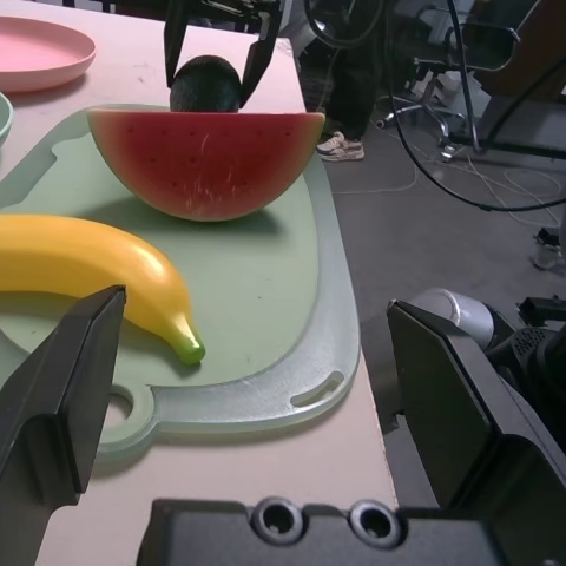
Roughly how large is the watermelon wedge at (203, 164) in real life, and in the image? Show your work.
Physical size ~ 10.7 cm
Endpoints: (107, 163), (303, 167)
Size in pixels = sqrt((303 - 107)**2 + (167 - 163)**2) = 196 px
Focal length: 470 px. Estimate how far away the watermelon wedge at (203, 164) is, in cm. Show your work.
Depth = focal length * physical size / size in pixels = 470 * 10.7 / 196 = 25.7 cm
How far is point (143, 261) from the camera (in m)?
0.192
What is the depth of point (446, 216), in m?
2.025
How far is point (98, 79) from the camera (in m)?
0.458
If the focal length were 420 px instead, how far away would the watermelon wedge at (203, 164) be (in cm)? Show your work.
Depth = focal length * physical size / size in pixels = 420 * 10.7 / 196 = 22.9 cm
